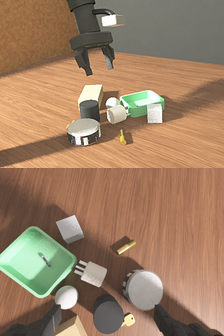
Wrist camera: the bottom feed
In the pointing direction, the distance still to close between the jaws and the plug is eleven centimetres.
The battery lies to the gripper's right.
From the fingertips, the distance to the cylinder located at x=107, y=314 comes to ten centimetres.
